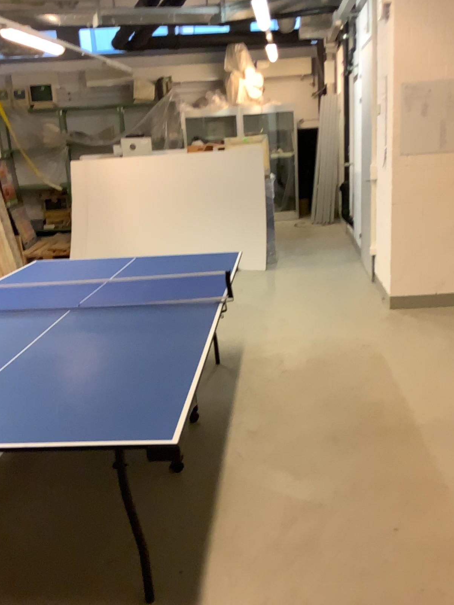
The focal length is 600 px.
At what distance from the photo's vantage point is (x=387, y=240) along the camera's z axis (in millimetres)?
4941

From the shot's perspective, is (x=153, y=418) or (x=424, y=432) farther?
(x=424, y=432)

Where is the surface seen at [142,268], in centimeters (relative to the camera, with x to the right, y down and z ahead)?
(-45, -18, 318)

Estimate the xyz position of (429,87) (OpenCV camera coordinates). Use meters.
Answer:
(1.58, -1.67, 4.65)

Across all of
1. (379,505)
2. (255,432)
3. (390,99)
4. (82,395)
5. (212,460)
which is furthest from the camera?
(390,99)

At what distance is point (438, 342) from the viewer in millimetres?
4244

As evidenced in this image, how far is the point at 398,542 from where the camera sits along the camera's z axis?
226 centimetres

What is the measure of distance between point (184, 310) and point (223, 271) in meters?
0.43

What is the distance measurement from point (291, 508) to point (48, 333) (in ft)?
4.18

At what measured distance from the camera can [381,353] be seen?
162 inches

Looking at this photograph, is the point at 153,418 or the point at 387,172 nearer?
the point at 153,418

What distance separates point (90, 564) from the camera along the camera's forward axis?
2253 mm

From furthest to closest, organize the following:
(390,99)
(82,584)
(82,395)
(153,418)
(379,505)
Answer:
(390,99) > (379,505) > (82,584) > (82,395) > (153,418)

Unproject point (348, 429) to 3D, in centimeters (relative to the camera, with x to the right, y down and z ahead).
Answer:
(64, 67, 312)

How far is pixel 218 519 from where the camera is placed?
8.07 feet

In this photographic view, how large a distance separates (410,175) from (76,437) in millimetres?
3927

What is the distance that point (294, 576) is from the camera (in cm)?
211

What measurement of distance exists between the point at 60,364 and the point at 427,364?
2548 millimetres

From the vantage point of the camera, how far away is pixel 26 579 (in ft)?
7.22

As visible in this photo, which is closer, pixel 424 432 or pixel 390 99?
pixel 424 432

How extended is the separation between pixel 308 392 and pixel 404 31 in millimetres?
2936

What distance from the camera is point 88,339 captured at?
2469 millimetres

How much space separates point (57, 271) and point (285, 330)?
1.93 meters
